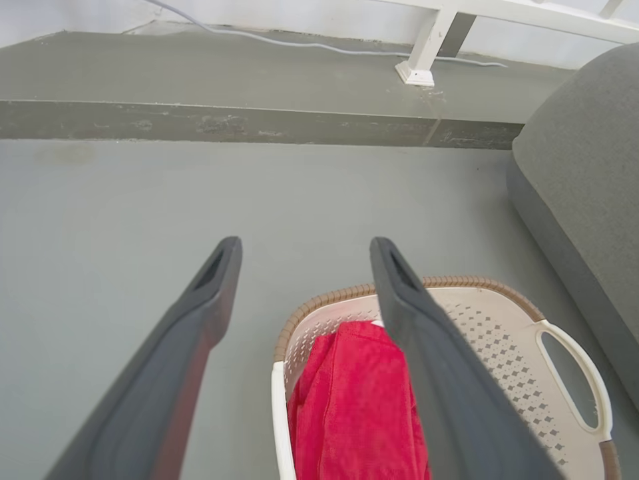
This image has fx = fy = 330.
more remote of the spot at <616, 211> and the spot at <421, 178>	the spot at <421, 178>
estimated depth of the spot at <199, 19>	71 centimeters
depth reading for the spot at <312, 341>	33 centimeters
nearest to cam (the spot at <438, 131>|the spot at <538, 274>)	the spot at <538, 274>
